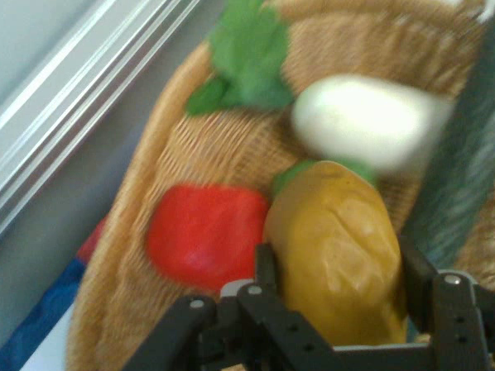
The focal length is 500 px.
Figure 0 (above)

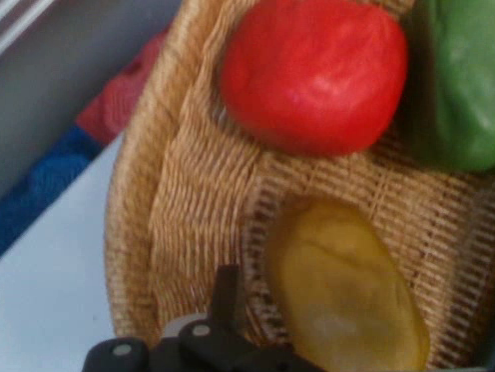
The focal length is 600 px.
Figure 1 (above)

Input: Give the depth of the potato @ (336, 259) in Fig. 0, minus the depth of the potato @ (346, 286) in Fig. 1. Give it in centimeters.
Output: -5.6
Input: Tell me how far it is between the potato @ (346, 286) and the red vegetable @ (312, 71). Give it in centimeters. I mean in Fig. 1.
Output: 8.1
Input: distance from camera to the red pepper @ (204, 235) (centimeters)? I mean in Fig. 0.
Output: 29.1
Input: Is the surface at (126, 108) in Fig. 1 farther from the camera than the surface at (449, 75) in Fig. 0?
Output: yes
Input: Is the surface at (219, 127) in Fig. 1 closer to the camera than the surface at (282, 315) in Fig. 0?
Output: no
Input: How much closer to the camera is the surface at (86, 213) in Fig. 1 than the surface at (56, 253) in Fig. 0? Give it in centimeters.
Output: 28.2
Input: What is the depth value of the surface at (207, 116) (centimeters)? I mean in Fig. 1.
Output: 26.8
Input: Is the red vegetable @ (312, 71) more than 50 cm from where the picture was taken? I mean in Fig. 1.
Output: no
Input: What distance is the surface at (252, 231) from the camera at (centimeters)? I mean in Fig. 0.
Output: 29.8
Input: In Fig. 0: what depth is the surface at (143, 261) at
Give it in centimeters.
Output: 32.9
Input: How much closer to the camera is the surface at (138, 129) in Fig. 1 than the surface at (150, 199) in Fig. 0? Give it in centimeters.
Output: 9.7
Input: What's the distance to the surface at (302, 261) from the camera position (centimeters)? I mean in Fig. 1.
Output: 22.2
